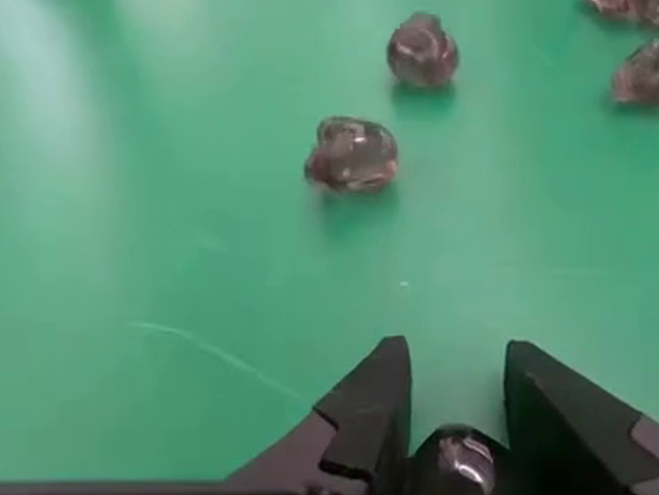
range to the point at [25, 358]	13.0 centimetres.
camera-to-point at [388, 365] distance	9.1 centimetres.
the point at [308, 329] range from camera	12.3 centimetres.
